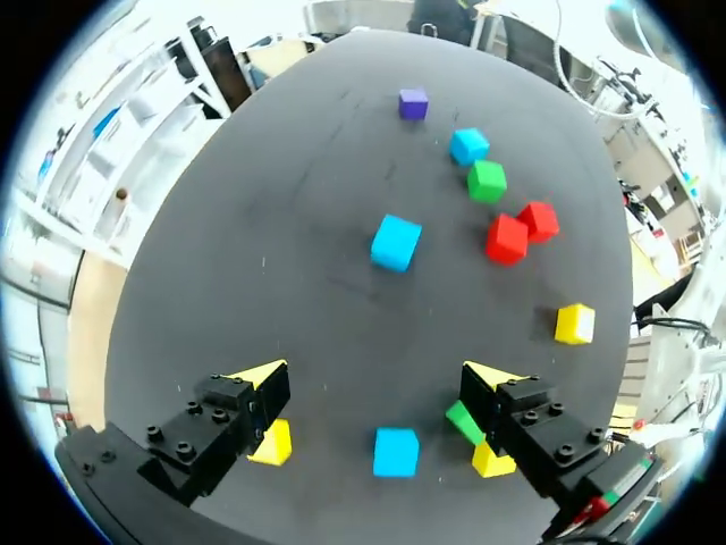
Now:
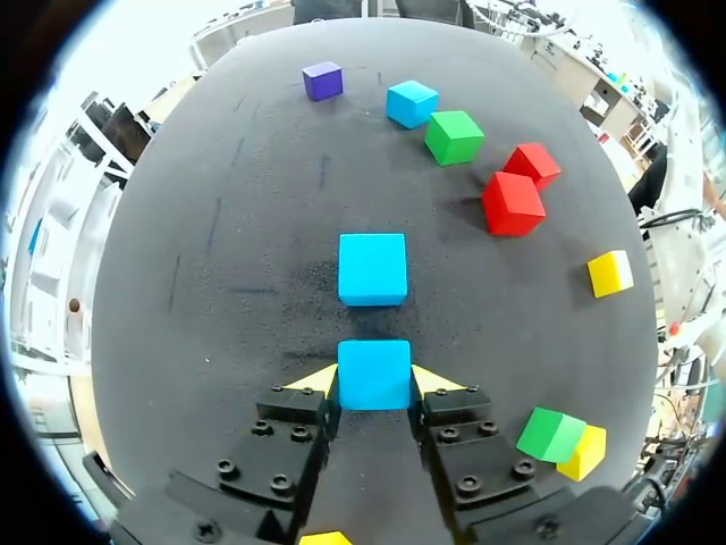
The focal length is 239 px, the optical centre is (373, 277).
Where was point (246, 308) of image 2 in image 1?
[306, 242]
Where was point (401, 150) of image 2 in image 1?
[448, 179]
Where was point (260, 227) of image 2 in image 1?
[334, 195]
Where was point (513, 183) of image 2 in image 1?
[510, 225]
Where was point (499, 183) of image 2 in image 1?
[499, 221]
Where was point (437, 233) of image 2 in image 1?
[447, 242]
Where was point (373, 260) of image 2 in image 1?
[397, 238]
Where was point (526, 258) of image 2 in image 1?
[506, 283]
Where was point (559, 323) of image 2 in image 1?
[515, 341]
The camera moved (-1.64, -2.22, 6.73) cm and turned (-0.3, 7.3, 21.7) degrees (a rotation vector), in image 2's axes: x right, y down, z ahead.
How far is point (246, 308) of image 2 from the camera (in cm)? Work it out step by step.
In image 1: (306, 242)
Lens distortion: too large to triangulate
Estimated depth ≈ 13.0 cm
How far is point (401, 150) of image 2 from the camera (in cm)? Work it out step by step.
In image 1: (448, 179)
Lens distortion: too large to triangulate
Estimated depth ≈ 16.2 cm
